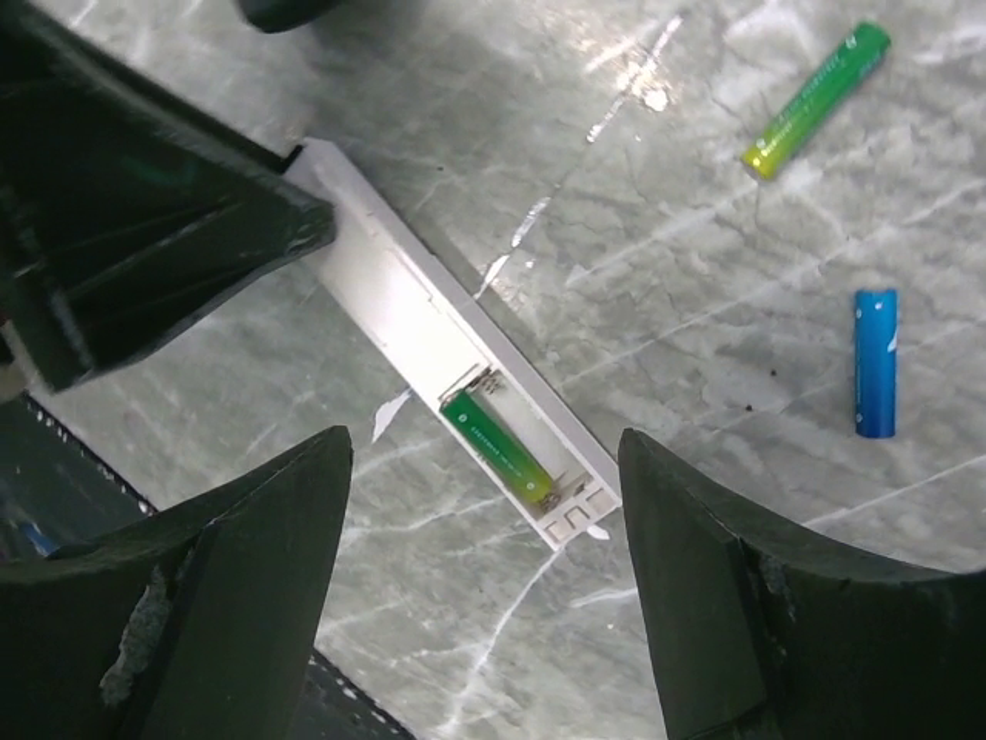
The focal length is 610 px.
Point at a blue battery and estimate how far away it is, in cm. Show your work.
Location: (875, 361)
Edges: (876, 290), (876, 438)
Apparent size = 438 - 290 = 148 px
Real size: about 4.3 cm
Depth = focal length * real size / apparent size = 610 * 4.3 / 148 = 17.7 cm
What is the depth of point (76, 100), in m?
0.114
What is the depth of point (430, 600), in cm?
24.2
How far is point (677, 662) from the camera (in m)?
0.097
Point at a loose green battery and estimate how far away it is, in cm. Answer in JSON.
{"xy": [817, 96], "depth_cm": 15.8}
